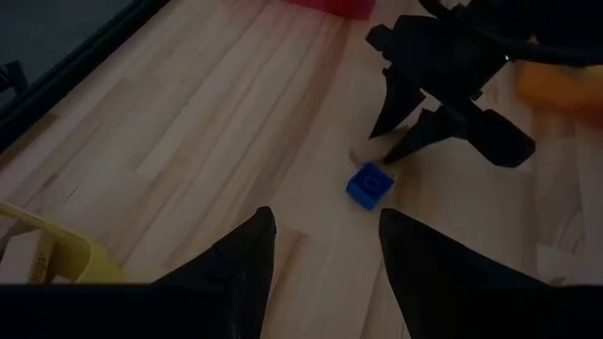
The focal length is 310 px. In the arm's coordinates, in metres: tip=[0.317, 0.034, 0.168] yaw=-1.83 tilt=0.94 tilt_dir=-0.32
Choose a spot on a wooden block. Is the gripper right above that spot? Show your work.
Wooden block: pixel (24, 265)
Where the gripper would land: (300, 310)
Gap right in the image: about -0.205 m
Gap up in the image: about 0.022 m
Image right, in the arm's axes = (cos(yaw), sin(yaw)) = (cos(-1.83), sin(-1.83)) = (-0.256, -0.967)
Image up, in the arm's axes = (-sin(yaw), cos(yaw)) = (0.967, -0.256)
Move = gap right * image right + gap up * image up = -0.205 * (-0.256, -0.967) + 0.022 * (0.967, -0.256) = (0.074, 0.193) m
Target = tip + move = (0.317, 0.034) + (0.074, 0.193) = (0.391, 0.227) m
Length of the move = sqrt(0.074^2 + 0.193^2) = 0.207 m
Lined up (within 0.02 m)? 0.207 >= 0.02, so no
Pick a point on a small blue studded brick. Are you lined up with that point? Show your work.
Small blue studded brick: pixel (371, 183)
Where the gripper would land: (300, 310)
Gap right in the image: about 0.067 m
Gap up in the image: about 0.110 m
Image right, in the arm's axes = (cos(yaw), sin(yaw)) = (cos(-1.83), sin(-1.83)) = (-0.256, -0.967)
Image up, in the arm's axes = (-sin(yaw), cos(yaw)) = (0.967, -0.256)
Move = gap right * image right + gap up * image up = 0.067 * (-0.256, -0.967) + 0.110 * (0.967, -0.256) = (0.089, -0.093) m
Target = tip + move = (0.317, 0.034) + (0.089, -0.093) = (0.406, -0.059) m
Length of the move = sqrt(0.089^2 + (-0.093)^2) = 0.129 m
Lined up (within 0.02 m)? 0.129 >= 0.02, so no
